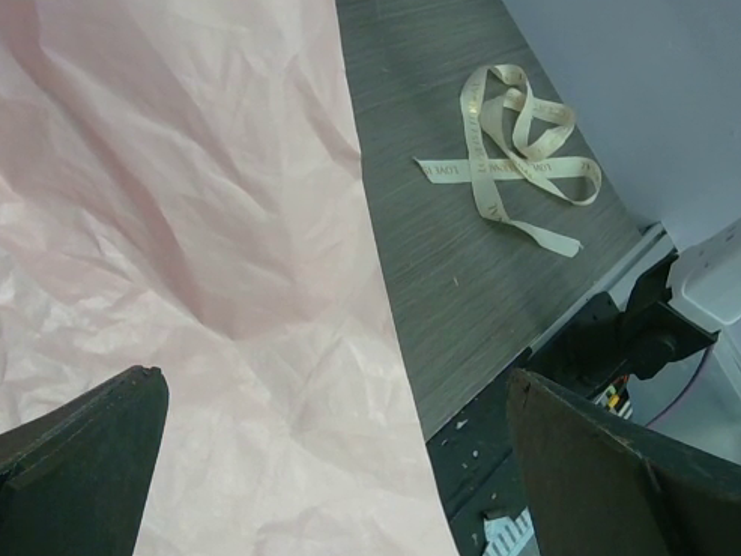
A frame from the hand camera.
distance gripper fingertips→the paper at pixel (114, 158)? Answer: 274 mm
